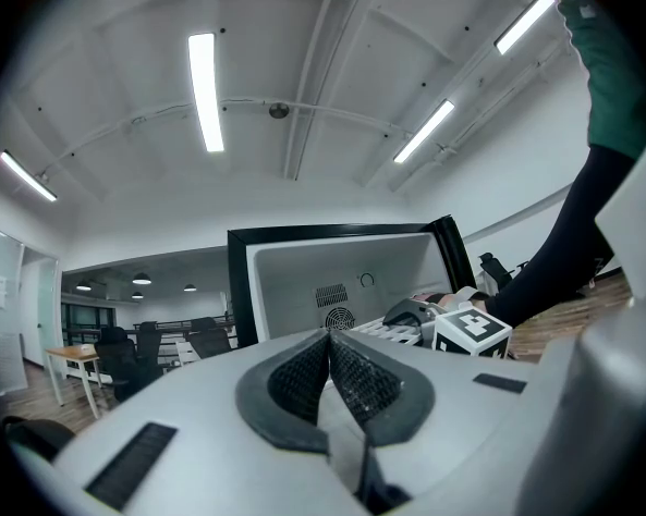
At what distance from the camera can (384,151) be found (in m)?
2.576

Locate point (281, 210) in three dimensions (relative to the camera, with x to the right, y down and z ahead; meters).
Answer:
(-0.717, -0.816, 2.719)

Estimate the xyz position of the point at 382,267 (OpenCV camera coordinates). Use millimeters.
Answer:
(176, 28, 467)

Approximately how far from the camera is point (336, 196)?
3.117 meters

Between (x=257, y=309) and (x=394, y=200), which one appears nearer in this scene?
(x=257, y=309)

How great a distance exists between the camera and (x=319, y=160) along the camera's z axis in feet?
8.884

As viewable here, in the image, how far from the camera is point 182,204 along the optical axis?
217.5 cm

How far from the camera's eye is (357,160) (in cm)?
283.3

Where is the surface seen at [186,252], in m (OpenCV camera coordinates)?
(-2.116, -0.076, 2.138)

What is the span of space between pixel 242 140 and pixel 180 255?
205.0cm

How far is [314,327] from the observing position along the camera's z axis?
1.233 feet

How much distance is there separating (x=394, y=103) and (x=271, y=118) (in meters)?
1.799

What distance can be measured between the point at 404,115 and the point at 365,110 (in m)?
0.694

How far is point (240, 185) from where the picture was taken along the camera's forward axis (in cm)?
254.8

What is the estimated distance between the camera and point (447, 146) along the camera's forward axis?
82.59 inches

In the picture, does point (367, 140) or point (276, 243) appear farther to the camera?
point (367, 140)

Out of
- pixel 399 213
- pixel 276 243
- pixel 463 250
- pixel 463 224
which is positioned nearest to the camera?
pixel 276 243

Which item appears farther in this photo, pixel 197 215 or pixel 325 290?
pixel 197 215

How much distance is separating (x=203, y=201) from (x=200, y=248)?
2.642ft

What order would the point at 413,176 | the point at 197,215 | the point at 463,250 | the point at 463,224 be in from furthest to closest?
1. the point at 413,176
2. the point at 463,224
3. the point at 197,215
4. the point at 463,250

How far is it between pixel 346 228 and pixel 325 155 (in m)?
2.956

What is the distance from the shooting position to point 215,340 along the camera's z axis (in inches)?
61.19

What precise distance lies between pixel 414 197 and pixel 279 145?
3.109 meters
